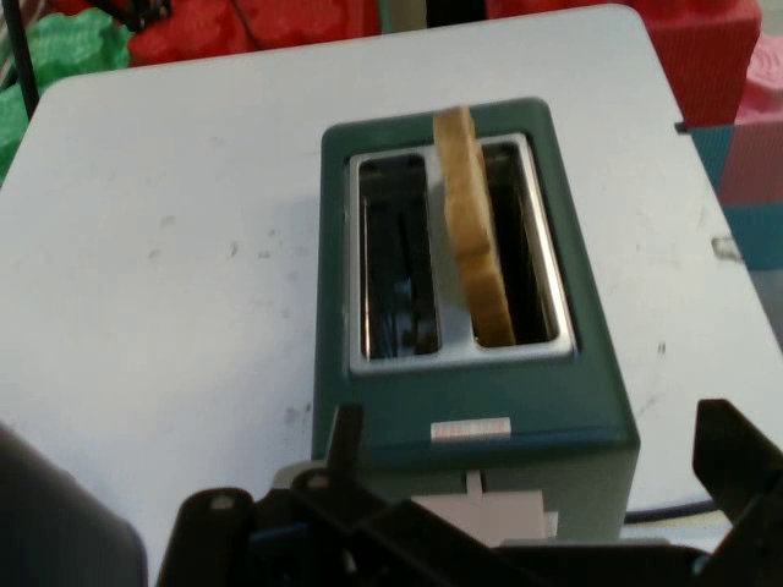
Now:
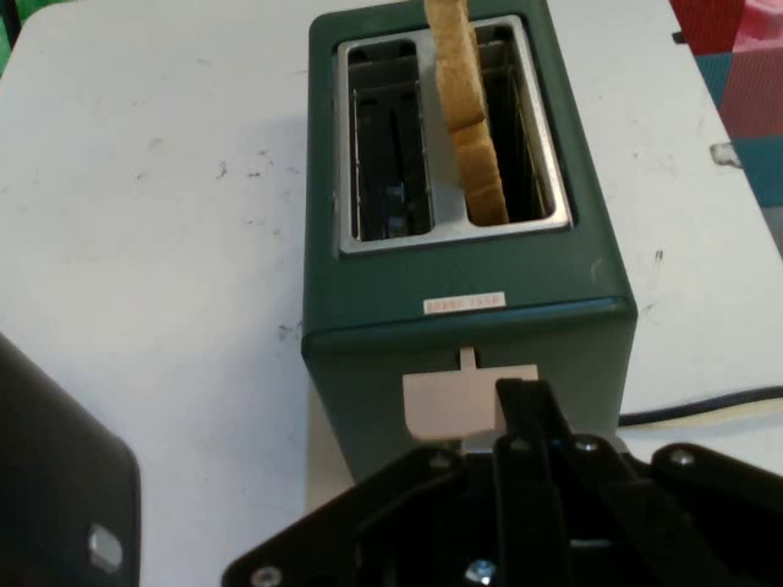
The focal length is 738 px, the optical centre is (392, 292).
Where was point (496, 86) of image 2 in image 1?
[502, 194]
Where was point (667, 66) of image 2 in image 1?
[669, 156]
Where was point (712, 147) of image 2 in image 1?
[714, 240]
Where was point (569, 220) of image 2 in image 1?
[573, 347]
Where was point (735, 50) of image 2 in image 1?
[737, 123]
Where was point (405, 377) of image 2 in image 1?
[413, 498]
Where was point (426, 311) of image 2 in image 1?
[433, 434]
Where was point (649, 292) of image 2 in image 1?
[651, 386]
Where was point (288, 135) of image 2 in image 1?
[298, 215]
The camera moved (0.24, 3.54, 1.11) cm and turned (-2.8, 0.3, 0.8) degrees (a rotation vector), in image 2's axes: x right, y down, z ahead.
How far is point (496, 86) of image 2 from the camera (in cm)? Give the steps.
Match in image 1: (502, 194)
Lens distortion: small
Corrected for the turn = (502, 194) rotated by (2.8, -0.3, -0.8) degrees = (497, 156)
Shift in y = 156 - 86 = 70 px
Pixels from centre = 156 - 292 = -136 px
Depth = (focal length * move down - pixels from centre * move ahead) / shift = (738 * 3.54 - (-136) * 1.11) / 70 = (2612.52 - (-150.96)) / 70 = 2763.48 / 70 = 39.5 cm
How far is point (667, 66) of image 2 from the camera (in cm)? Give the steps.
Match in image 1: (669, 156)
Lens distortion: small
Corrected for the turn = (669, 156) rotated by (2.8, -0.3, -0.8) degrees = (665, 115)
Shift in y = 115 - 66 = 49 px
Pixels from centre = 115 - 292 = -177 px
Depth = (focal length * move down - pixels from centre * move ahead) / shift = (738 * 3.54 - (-177) * 1.11) / 49 = (2612.52 - (-196.47)) / 49 = 2808.99 / 49 = 57.3 cm
